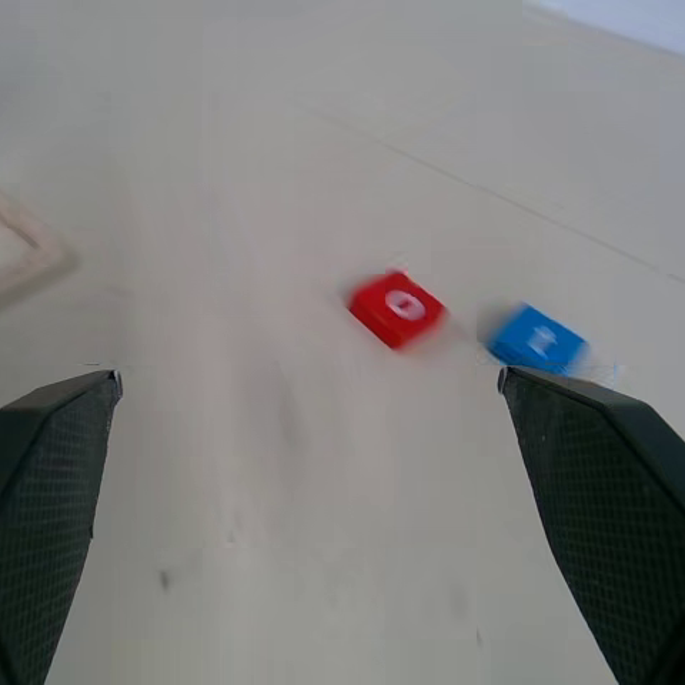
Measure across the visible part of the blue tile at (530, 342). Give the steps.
Real size ≈ 3.2 cm
Endpoints: (503, 326), (571, 368)
Size in the image = √((571 - 503)² + (368 - 326)²) = 80 px
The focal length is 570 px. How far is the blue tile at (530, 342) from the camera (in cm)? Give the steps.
Distance = focal length · real size / size in the image = 570 · 3.2 / 80 = 22.8 cm
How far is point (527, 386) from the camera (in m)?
0.096
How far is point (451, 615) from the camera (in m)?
0.160
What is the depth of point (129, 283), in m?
0.244
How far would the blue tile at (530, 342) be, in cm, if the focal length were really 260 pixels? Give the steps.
Distance = focal length · real size / size in the image = 260 · 3.2 / 80 = 10.4 cm
